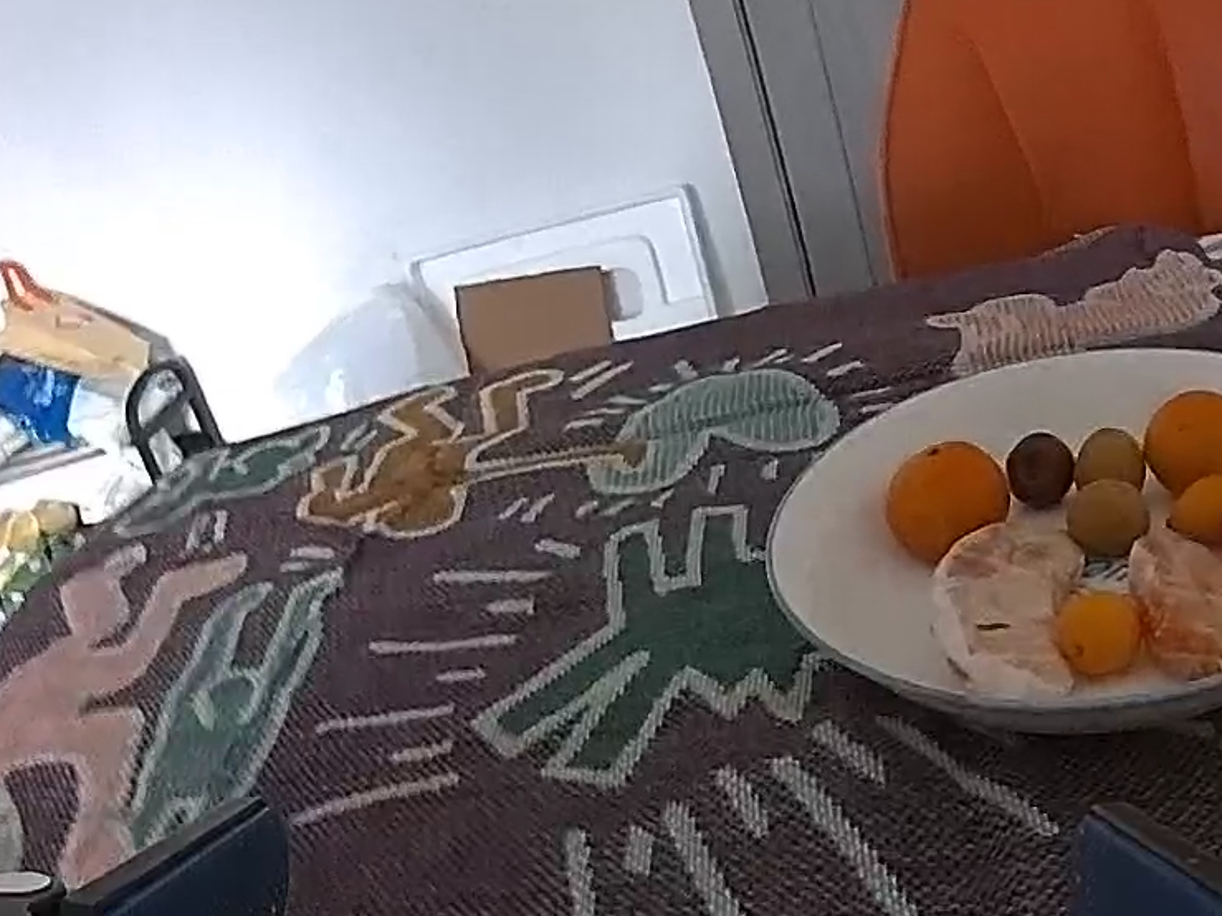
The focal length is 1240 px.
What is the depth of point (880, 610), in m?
0.38
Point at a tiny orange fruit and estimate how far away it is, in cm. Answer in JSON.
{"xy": [1097, 625], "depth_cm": 33.3}
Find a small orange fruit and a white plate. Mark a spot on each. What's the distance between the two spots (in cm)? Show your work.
Small orange fruit: at (949, 491), depth: about 40.5 cm
White plate: at (849, 581), depth: about 39.1 cm
Difference in the image plane: about 4.6 cm
Depth difference = 40.5 - 39.1 = 1.4 cm
Distance = sqrt(difference in the image plane^2 + depth difference^2) = sqrt(4.6^2 + 1.4^2) = 4.8 cm
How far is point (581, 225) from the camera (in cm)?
186.1
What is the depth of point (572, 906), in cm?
32.8
